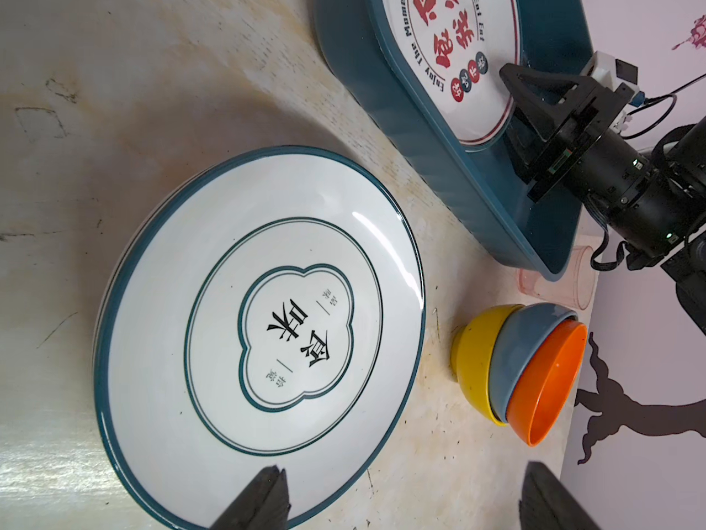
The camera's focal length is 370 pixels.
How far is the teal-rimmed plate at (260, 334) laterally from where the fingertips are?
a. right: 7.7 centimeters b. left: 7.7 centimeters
b
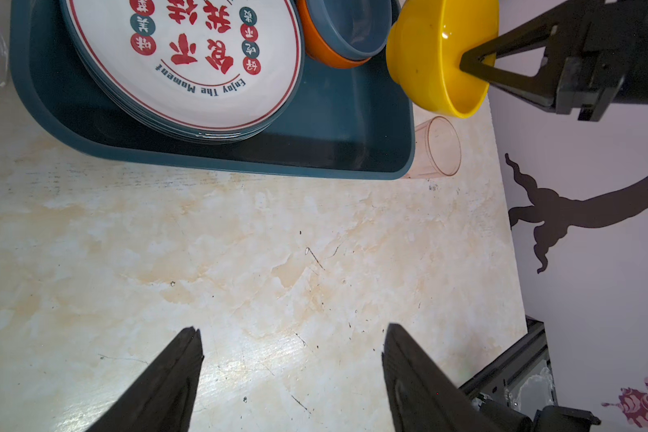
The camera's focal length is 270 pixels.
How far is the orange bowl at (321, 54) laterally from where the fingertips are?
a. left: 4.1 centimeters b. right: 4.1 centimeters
b
